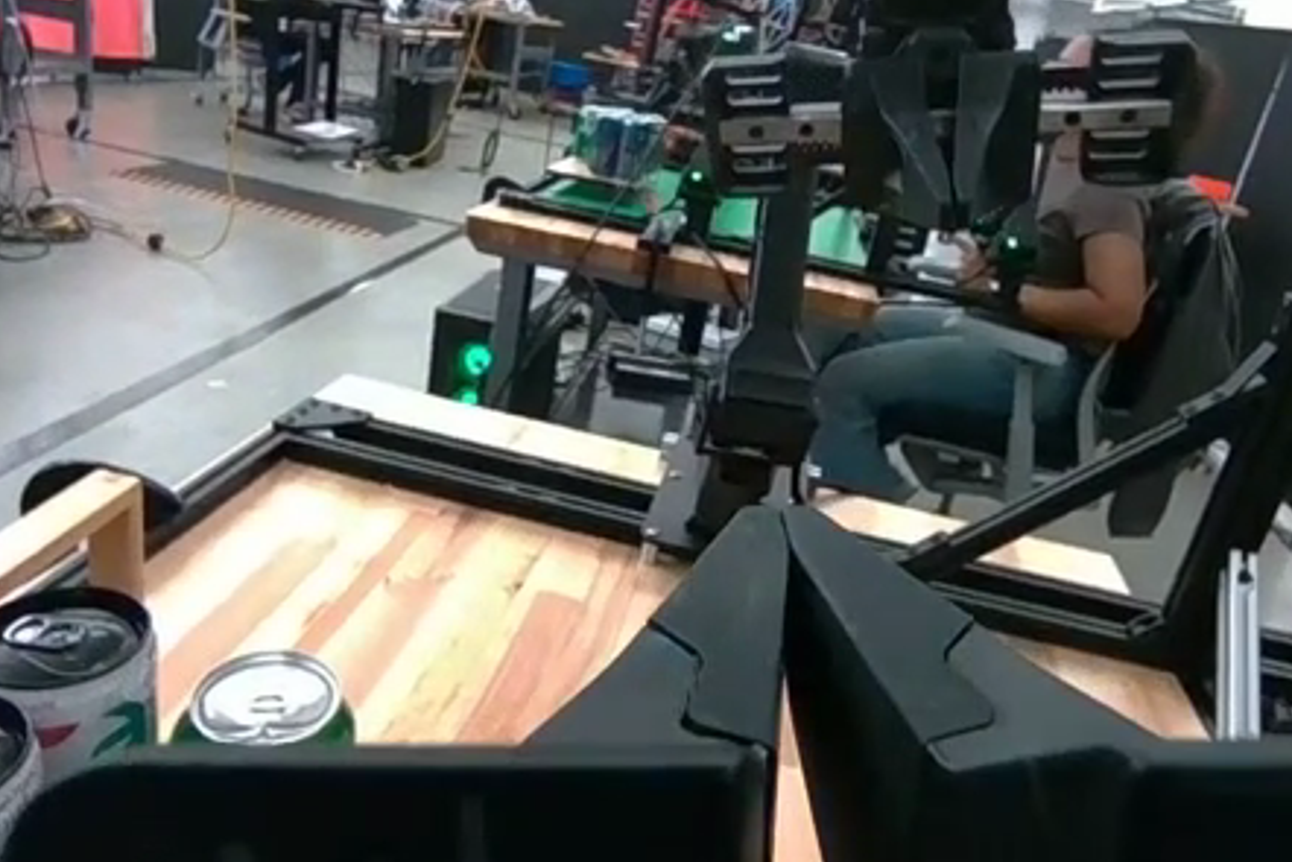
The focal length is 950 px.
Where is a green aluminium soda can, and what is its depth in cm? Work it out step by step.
Location: (267, 699)
Edges: (194, 699), (343, 699)
Size in the image = 343 - 194 = 149 px
Physical size ≈ 5.2 cm
Distance from the camera = focal length · physical size / size in the image = 950 · 5.2 / 149 = 33.2 cm
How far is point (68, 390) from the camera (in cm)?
257.7
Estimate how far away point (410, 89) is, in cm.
510.1
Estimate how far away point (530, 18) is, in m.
4.960
